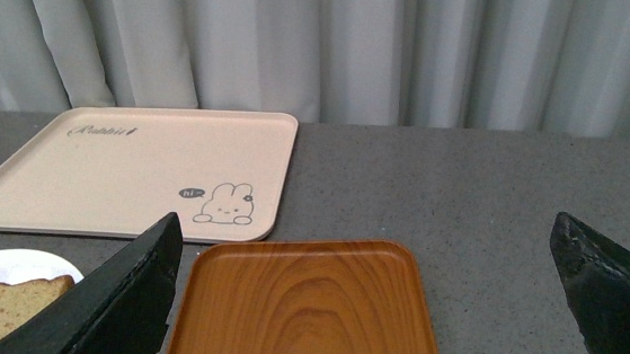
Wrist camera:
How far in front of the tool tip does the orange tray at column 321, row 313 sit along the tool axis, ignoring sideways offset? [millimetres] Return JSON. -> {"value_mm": 185}
